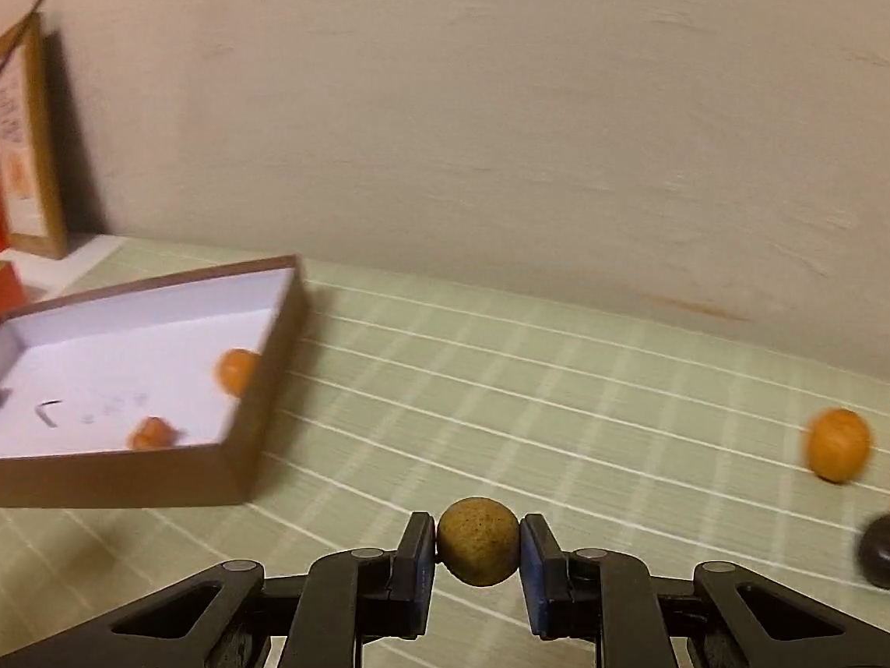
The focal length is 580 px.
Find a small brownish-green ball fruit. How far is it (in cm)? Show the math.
Pixel: (478, 542)
Edge pixels: (478, 497), (478, 587)
Apparent size = 587 - 497 = 90 px
Real size ≈ 2.0 cm
Depth = focal length * real size / apparent size = 580 * 2.0 / 90 = 12.9 cm
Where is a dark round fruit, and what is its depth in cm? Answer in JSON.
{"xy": [888, 549], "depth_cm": 21.1}
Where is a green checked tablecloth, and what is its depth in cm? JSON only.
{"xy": [556, 395], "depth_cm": 34.0}
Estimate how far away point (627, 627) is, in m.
0.073
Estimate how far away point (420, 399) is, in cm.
34.5
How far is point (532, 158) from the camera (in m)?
0.383
